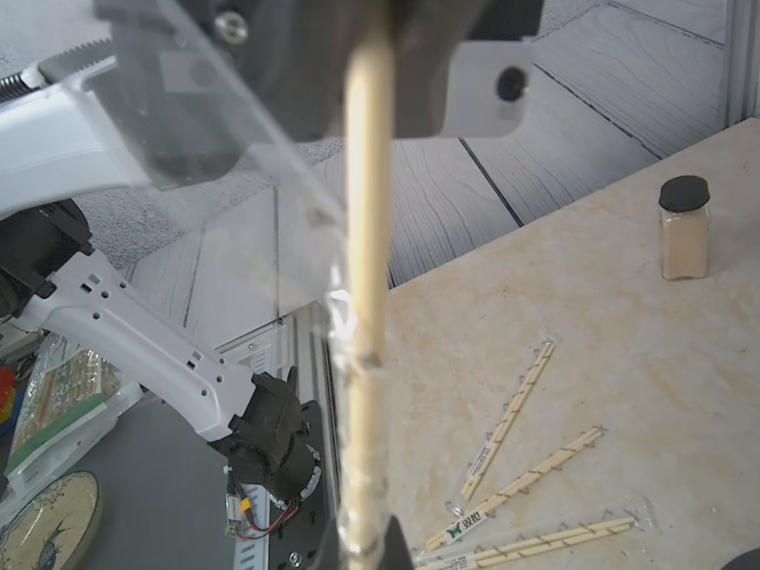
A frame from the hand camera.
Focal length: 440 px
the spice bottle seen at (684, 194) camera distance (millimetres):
445
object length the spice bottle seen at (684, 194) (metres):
0.107
